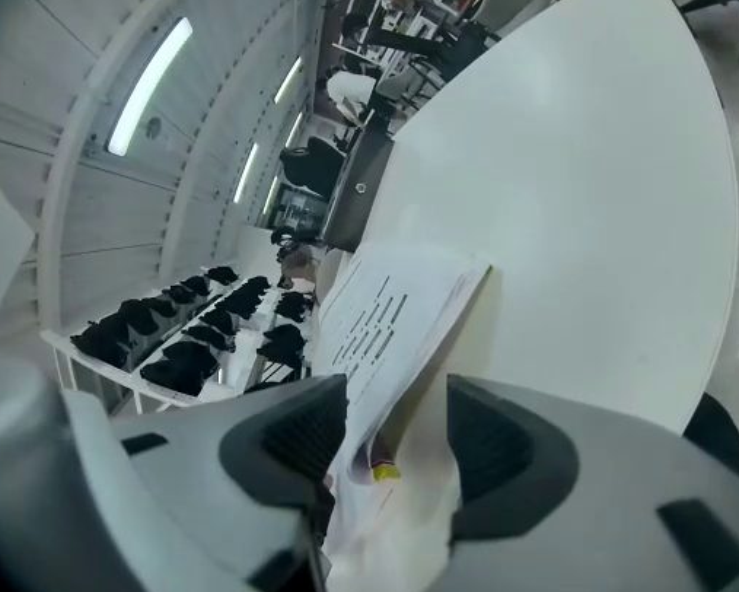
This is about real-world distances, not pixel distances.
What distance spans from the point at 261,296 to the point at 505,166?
2.200 m

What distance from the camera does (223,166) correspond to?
3.200 meters

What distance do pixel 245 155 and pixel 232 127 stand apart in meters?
0.962

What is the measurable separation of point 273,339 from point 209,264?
3.990 m

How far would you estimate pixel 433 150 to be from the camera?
20.4 cm

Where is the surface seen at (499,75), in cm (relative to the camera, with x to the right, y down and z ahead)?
(10.7, -18.7, 11.2)

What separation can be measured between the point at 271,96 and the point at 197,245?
325.3 cm

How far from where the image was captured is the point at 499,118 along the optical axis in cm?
11.3

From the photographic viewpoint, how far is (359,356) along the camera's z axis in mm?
167

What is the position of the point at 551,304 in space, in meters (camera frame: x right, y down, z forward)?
(0.075, 0.005, 0.074)

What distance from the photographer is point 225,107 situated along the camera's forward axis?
2.215 m

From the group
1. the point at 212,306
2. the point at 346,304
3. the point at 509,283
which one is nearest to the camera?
the point at 509,283

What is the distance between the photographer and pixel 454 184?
0.157m

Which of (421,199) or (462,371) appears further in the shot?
(421,199)

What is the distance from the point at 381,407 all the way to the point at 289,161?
3.907 ft

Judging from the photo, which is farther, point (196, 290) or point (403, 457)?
point (196, 290)

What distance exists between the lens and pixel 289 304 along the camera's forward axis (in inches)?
75.20

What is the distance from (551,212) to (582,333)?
57 millimetres

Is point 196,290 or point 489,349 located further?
point 196,290

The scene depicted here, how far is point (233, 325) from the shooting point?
131.9cm

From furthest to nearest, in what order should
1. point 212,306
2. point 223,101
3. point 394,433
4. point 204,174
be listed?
point 204,174 → point 223,101 → point 212,306 → point 394,433

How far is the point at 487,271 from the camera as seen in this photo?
112mm

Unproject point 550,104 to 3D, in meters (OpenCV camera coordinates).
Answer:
(0.103, -0.109, 0.073)
